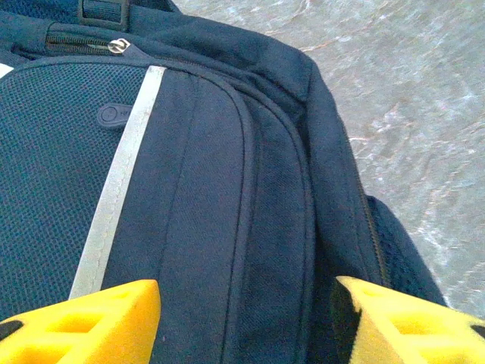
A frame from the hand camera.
Of the two sideways gaps around the black strap buckle near (95, 13), is the gap to the left border the smaller one?
a. no b. yes
Answer: b. yes
To measure how far the black strap buckle near (95, 13) is from the gripper, holding the tape's zero end at the black strap buckle near (95, 13), which way would the tape run as seen from the camera, right or left?
a. left b. right
Answer: b. right
